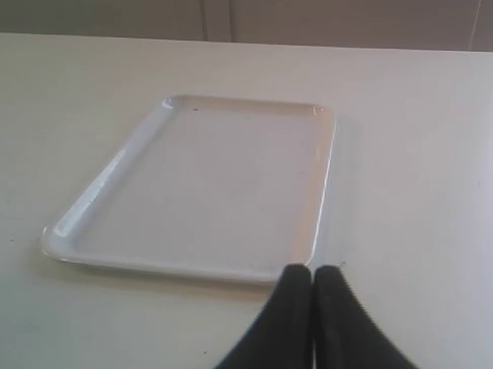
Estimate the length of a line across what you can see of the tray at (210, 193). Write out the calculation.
True span ≈ 19.3 cm
Edge pixels: (98, 174), (322, 198)
Apparent span = √((322 - 98)² + (198 - 174)²) = 225 px
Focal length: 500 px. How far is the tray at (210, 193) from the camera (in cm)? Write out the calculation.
Depth = focal length × true span / apparent span = 500 × 19.3 / 225 = 42.9 cm
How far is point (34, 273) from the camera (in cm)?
34.3
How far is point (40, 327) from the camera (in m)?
0.307
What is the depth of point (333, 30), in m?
0.806
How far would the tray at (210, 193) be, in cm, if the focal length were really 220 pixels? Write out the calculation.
Depth = focal length × true span / apparent span = 220 × 19.3 / 225 = 18.9 cm
